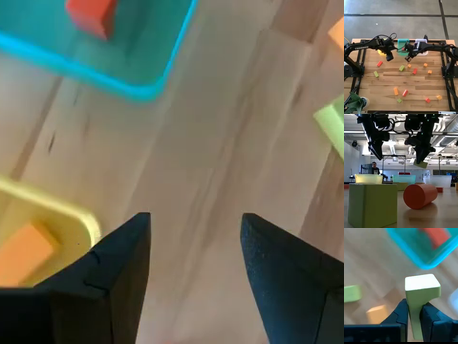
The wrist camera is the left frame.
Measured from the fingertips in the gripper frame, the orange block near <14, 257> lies 5.0 inches to the left, 3.1 inches down and 3.7 inches forward.
